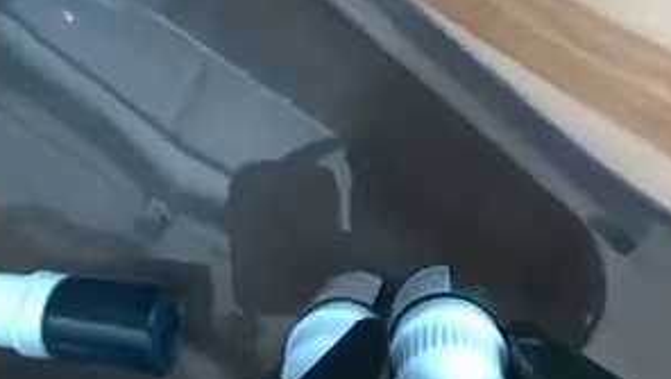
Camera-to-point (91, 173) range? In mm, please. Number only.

166

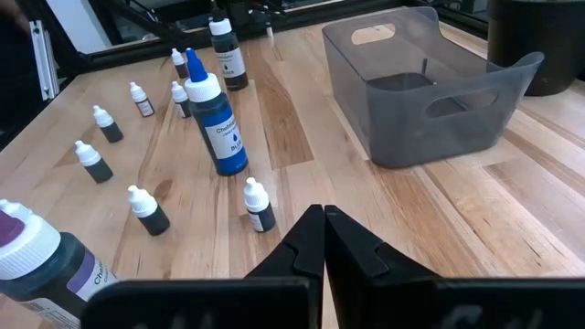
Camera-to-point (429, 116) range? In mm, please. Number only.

242

